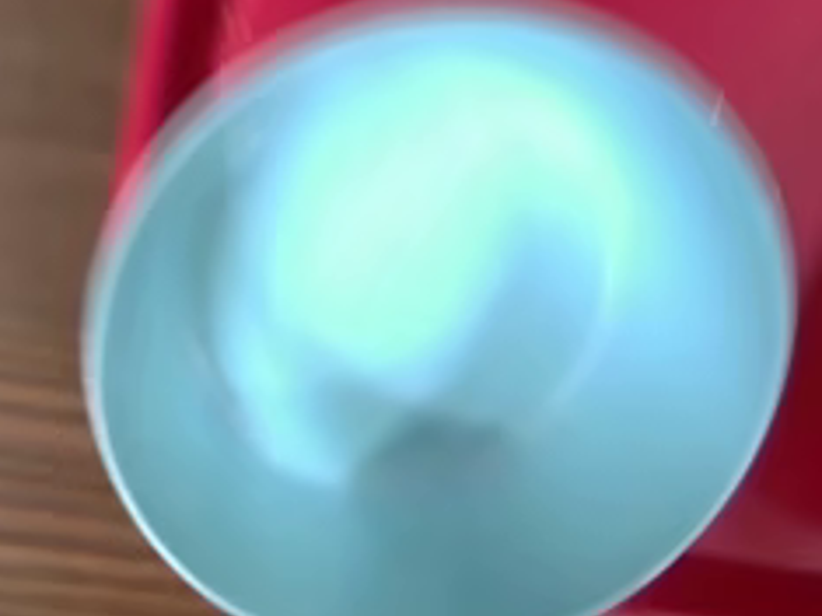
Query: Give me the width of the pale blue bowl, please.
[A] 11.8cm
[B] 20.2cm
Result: A
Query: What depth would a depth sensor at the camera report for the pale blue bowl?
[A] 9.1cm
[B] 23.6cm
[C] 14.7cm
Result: B
